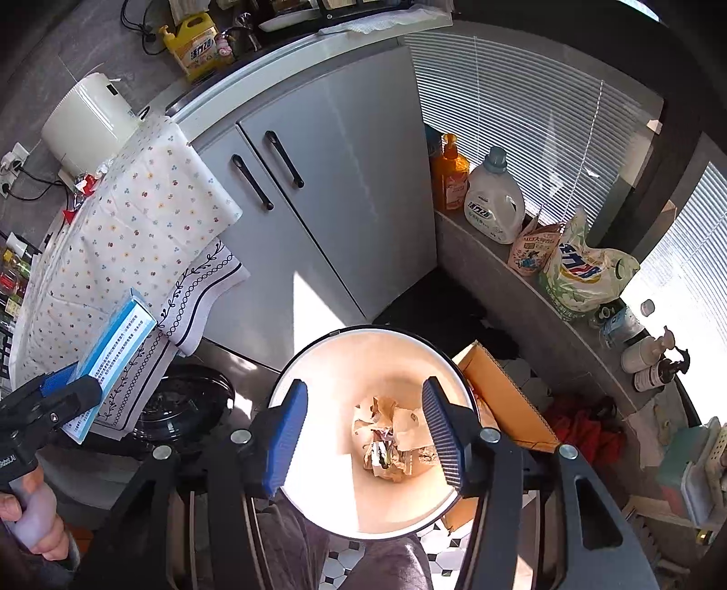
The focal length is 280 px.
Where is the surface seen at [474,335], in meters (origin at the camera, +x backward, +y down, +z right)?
(-0.937, 0.086, 0.396)

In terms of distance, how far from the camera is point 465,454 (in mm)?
70

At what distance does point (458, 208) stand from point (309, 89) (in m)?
0.533

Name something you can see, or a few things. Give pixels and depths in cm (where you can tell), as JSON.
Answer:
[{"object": "box", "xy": [113, 354]}, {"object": "cardboard carton", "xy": [504, 395], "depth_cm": 53.4}, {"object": "white bin", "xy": [368, 345], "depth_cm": 33.7}, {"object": "cream appliance", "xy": [88, 122]}, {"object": "black bag", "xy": [447, 310], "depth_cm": 98.8}]

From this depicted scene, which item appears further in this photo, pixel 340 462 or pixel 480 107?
pixel 480 107

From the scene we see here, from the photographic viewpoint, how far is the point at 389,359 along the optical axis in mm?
368

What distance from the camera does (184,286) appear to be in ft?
1.372

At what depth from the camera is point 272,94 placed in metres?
0.292

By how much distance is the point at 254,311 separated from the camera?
1.977 ft

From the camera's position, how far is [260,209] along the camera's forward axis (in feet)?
1.417

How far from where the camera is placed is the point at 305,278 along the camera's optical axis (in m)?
0.634

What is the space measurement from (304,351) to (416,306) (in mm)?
750

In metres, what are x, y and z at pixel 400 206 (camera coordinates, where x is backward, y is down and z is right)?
(-0.646, -0.255, 0.092)

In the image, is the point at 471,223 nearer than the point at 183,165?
No

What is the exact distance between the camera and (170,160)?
258mm

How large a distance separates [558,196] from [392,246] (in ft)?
1.498

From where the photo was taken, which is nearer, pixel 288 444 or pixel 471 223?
pixel 288 444

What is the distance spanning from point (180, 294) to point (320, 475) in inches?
14.70
